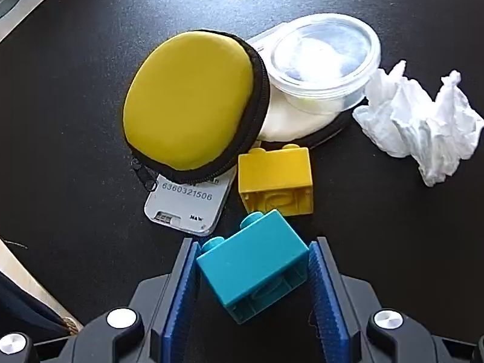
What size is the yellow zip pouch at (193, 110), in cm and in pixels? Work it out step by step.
Physical span ≈ 7.5 cm
Endpoints: (160, 173), (233, 35)
Span in pixels = √((233 − 160)² + (173 − 35)²) = 156 px
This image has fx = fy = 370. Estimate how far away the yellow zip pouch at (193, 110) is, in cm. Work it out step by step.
Depth = focal length × physical span / span in pixels = 370 × 7.5 / 156 = 17.8 cm
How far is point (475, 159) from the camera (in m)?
0.177
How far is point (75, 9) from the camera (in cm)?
31.9
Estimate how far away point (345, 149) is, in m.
0.193
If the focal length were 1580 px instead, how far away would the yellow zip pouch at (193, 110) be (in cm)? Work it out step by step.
Depth = focal length × physical span / span in pixels = 1580 × 7.5 / 156 = 76.0 cm
